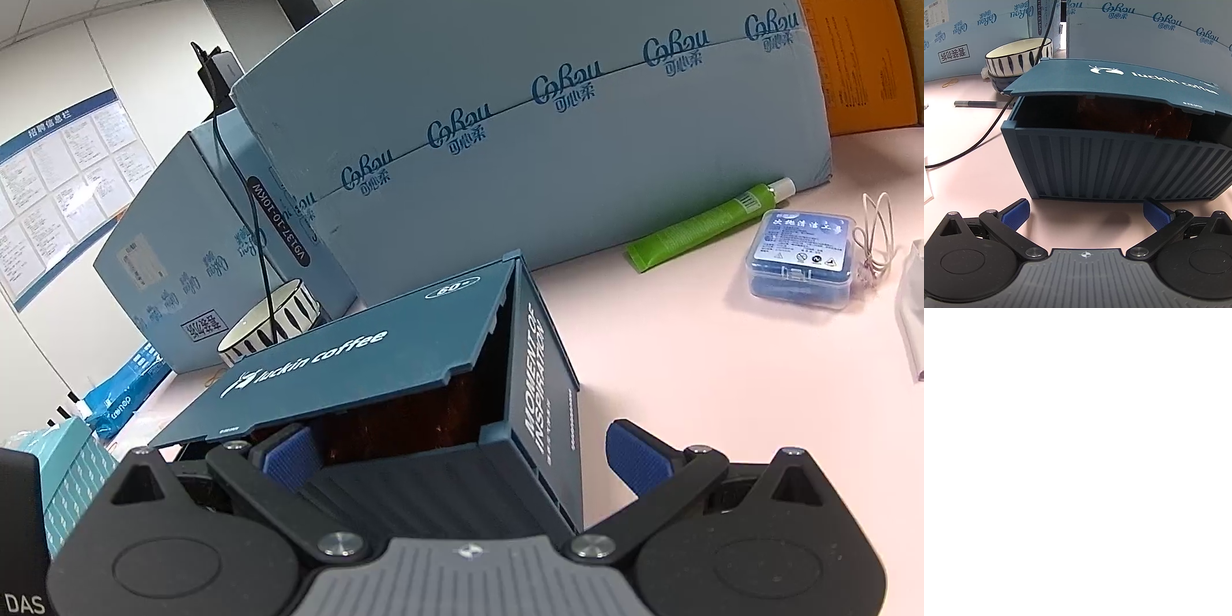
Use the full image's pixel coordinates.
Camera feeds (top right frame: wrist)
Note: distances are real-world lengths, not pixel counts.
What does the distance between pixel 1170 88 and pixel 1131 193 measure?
95 millimetres

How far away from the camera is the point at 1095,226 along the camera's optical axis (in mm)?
152

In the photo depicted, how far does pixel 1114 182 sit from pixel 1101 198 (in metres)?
0.034

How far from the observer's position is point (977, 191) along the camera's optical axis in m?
0.169

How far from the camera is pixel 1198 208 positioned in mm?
159

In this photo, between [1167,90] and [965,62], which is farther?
[965,62]

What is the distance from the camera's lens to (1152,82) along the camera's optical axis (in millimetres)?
101

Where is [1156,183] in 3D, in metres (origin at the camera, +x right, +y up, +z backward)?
(0.065, -0.025, -0.137)

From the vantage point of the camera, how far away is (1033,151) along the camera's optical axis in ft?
0.358

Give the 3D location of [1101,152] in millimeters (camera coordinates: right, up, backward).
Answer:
(14, 1, -107)

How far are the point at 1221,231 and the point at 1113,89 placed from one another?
0.098 metres

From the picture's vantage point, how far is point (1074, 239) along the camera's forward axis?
144 millimetres

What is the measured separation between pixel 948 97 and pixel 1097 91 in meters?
0.380

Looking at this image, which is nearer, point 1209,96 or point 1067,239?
point 1209,96

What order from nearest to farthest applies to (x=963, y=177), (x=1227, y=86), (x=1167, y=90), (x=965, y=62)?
(x=1167, y=90) < (x=963, y=177) < (x=1227, y=86) < (x=965, y=62)

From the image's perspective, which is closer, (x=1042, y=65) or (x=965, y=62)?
(x=1042, y=65)

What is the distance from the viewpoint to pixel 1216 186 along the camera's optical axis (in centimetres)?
14.0

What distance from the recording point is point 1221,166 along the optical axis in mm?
113

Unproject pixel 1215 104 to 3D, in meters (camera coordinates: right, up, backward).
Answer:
(0.090, 0.034, -0.087)

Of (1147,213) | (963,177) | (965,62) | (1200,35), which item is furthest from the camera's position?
(965,62)

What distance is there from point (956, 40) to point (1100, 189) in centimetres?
45.3

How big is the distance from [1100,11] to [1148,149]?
0.870ft

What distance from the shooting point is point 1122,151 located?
4.17 inches
